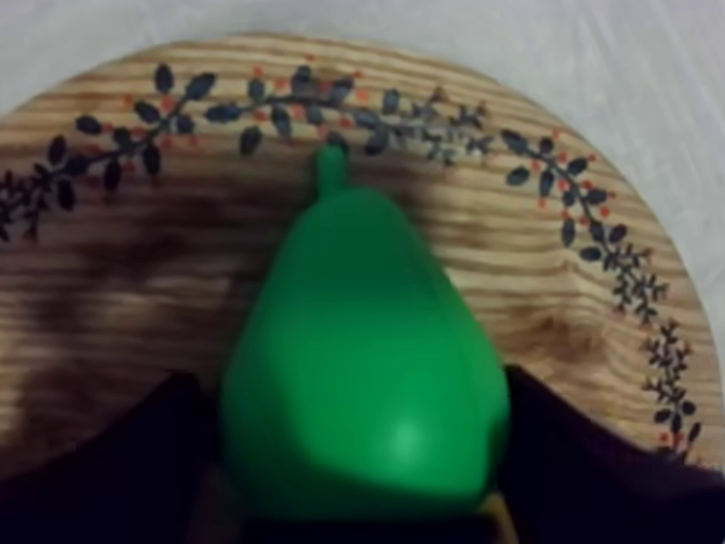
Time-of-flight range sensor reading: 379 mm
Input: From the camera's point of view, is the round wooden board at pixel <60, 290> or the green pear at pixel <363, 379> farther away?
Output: The round wooden board.
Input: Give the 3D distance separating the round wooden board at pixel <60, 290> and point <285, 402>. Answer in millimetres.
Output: About 81 millimetres.
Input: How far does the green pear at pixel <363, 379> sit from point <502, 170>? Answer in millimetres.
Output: About 93 millimetres.
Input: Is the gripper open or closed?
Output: The gripper is open, with its fingers apart on either side of the green object.
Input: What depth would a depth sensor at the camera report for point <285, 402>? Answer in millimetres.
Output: About 99 millimetres.
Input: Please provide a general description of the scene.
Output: A smooth, green, pear-shaped object lies on a round surface with a wood-grain pattern, which is decorated near its rim with dark leaves and small red berries. Dark gripper fingers are visible on either side of the green object at the bottom of the view. A pale surface is visible beyond the round rim.
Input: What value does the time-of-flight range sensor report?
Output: 379 mm
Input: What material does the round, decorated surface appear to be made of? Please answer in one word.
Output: Wood
